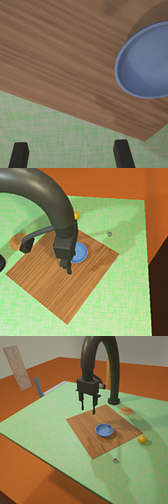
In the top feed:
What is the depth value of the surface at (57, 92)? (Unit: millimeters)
Roughly 261 millimeters from the viewpoint.
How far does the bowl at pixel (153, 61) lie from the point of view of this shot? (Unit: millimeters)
About 231 millimeters.
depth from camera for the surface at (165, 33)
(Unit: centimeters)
20.9 centimeters or so.
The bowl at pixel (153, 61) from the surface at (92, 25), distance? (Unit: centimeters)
Just about 8.7 centimeters.
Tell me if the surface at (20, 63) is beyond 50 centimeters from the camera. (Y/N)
N.
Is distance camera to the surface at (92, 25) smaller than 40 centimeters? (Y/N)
Y.
